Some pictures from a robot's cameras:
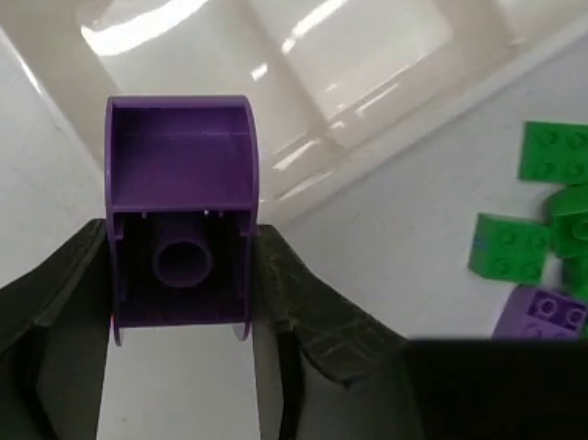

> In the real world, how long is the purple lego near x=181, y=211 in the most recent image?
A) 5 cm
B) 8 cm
A
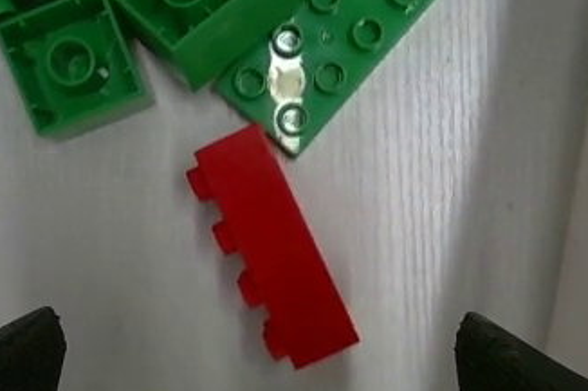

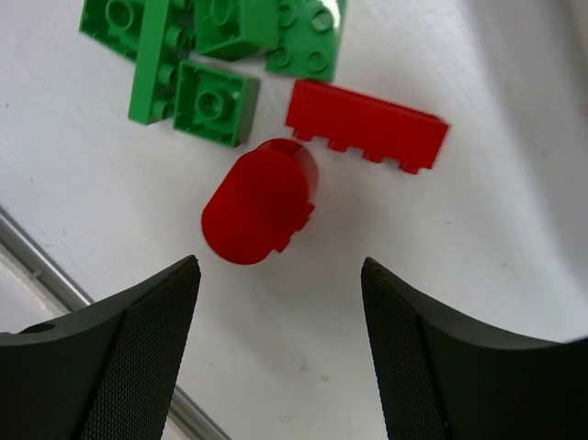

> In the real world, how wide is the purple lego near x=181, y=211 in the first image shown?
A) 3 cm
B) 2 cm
A
